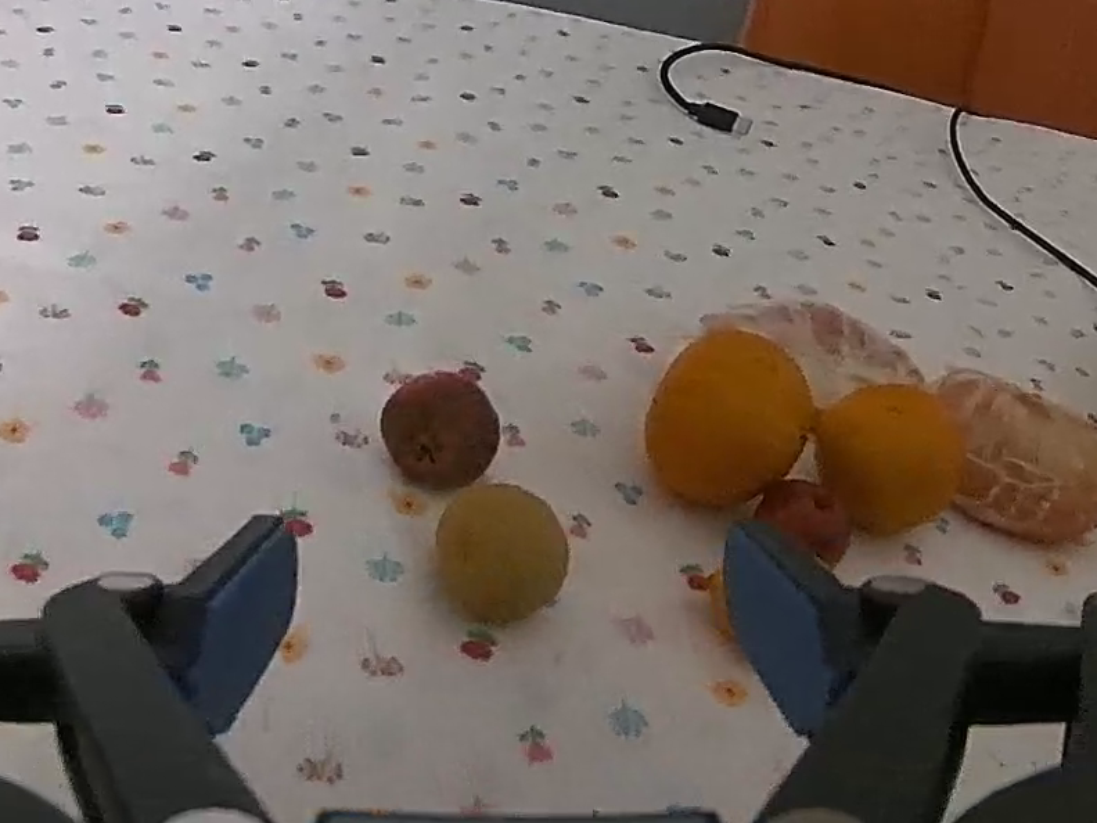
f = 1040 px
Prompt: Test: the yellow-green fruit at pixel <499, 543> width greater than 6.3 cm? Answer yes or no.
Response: no

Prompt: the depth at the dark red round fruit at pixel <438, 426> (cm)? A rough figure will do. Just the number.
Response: 22

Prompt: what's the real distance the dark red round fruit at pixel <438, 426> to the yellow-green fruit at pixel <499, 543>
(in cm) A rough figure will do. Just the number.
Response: 4

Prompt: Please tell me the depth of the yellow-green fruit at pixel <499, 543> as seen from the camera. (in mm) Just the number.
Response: 192

